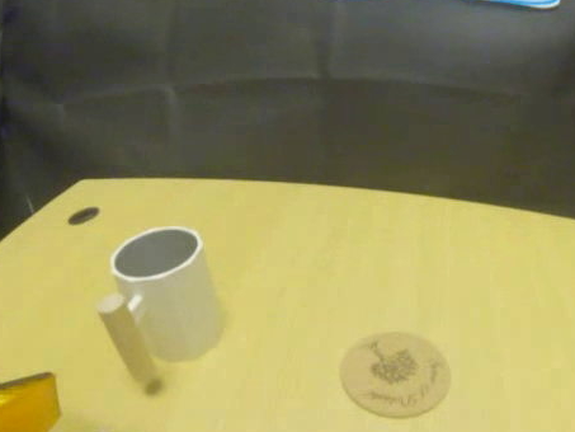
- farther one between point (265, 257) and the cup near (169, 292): point (265, 257)
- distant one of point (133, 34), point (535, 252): point (133, 34)
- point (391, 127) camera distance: 62.5 centimeters
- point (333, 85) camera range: 63.6 centimeters
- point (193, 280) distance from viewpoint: 30.1 centimeters
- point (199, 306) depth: 31.4 centimeters
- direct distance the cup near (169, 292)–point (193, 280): 2.2 centimeters
